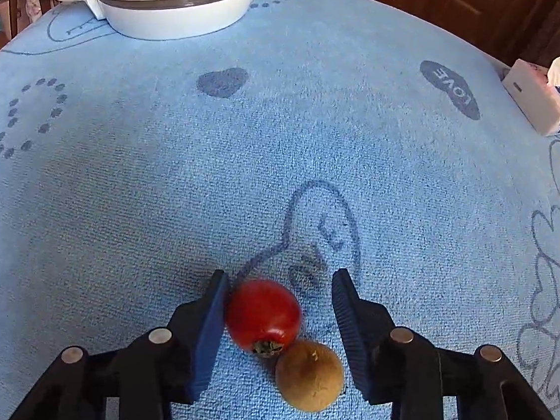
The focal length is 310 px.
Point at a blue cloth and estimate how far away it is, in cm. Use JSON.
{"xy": [97, 170], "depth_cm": 13.6}
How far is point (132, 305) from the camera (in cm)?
11.2
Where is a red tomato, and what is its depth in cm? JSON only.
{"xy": [263, 314], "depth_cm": 10.3}
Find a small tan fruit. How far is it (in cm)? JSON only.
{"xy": [309, 374], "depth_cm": 9.5}
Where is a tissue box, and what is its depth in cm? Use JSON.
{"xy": [522, 80], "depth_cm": 26.5}
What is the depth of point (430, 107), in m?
0.22
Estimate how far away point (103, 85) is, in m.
0.16
